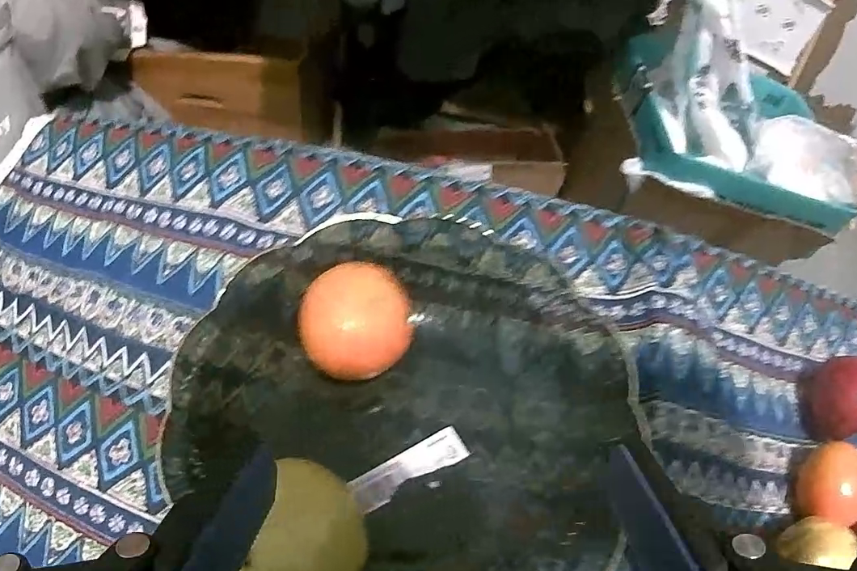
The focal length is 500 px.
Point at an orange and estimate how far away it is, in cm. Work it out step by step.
Position in the image: (356, 321)
Endpoints: (351, 261), (359, 380)
Apparent span = sqrt((359 - 351)^2 + (380 - 261)^2) = 119 px
Physical span ≈ 6.3 cm
Depth = focal length * physical span / apparent span = 500 * 6.3 / 119 = 26.5 cm
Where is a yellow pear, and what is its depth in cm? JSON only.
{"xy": [819, 545], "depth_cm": 20.0}
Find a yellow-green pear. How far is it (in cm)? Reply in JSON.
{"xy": [314, 537], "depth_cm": 18.6}
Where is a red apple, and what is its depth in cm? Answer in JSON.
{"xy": [847, 395], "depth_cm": 26.5}
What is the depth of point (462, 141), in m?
0.726
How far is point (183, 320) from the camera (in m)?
0.290
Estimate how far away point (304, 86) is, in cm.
69.6
